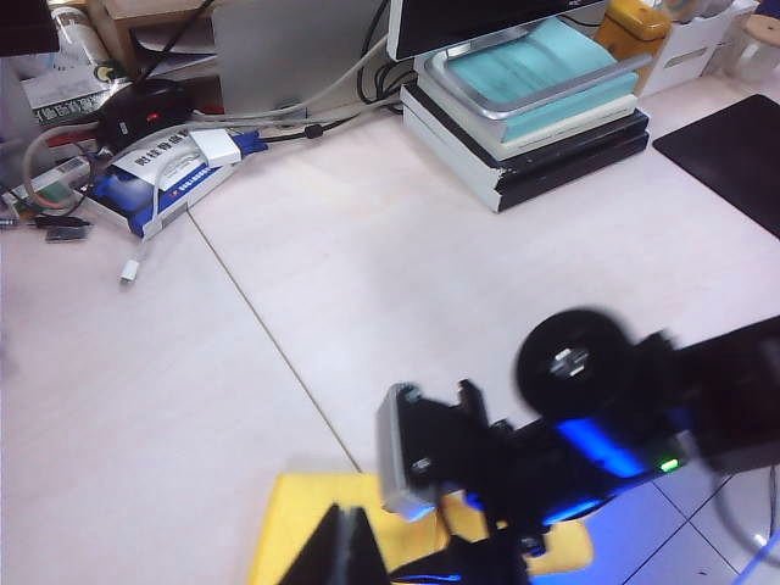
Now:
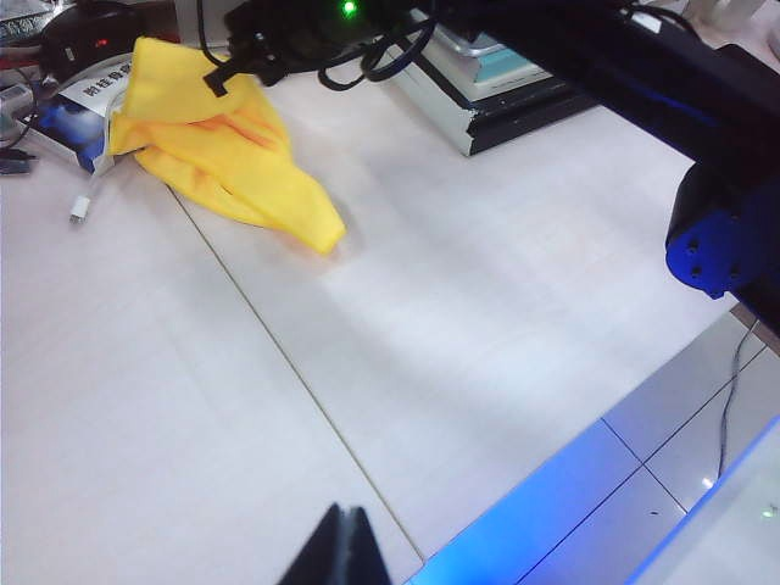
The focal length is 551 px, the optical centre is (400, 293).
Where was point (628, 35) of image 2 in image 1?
moved
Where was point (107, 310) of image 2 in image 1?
[152, 367]
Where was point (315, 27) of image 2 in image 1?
moved
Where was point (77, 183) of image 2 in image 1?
[127, 247]
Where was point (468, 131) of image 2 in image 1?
[496, 188]
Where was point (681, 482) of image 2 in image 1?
[731, 540]
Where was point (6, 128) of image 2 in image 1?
[64, 197]
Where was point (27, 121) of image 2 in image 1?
[83, 190]
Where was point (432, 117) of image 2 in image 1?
[460, 175]
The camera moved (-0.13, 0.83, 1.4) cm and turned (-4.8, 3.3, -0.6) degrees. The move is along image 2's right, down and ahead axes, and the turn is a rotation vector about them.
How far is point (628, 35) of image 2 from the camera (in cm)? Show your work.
Same point in image 1: it moved, so can't triangulate
Depth ≈ 30.7 cm
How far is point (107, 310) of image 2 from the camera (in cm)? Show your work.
Same point in image 1: (152, 367)
Lens distortion: small
Corrected for the turn = (152, 367) rotated by (4.8, -3.3, 0.6) degrees = (114, 319)
Shift in y = 319 - 310 = 9 px, too small to triangulate
Depth ≈ 48.2 cm
